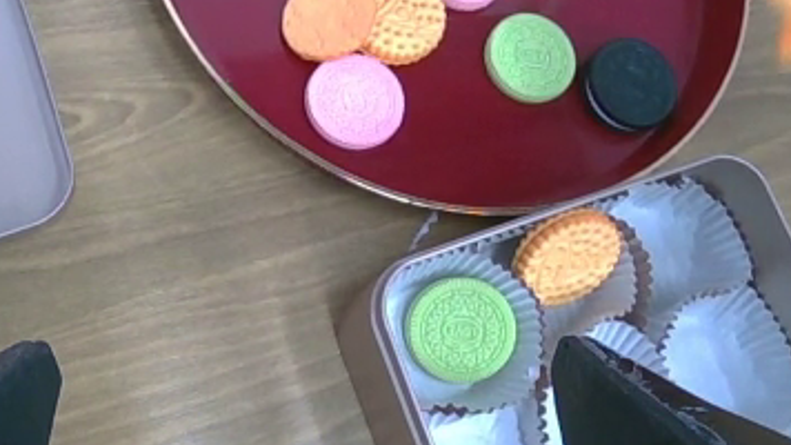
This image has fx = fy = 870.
[request] If a gradient fades the image to black at its top edge, which of the pink cookie at (x=352, y=94) or the green cookie at (x=461, y=328) would be dimmed more?
[reply] The pink cookie
[request] If the orange cookie at (x=332, y=12) had been mistakenly moved to exactly where the green cookie at (x=461, y=328) is, which way would it need to go back in the image, right or left?
[reply] Left
[request] Would the orange cookie at (x=332, y=12) have a smaller row number than the green cookie at (x=461, y=328) in an image array where row 0 is the top?
[reply] Yes
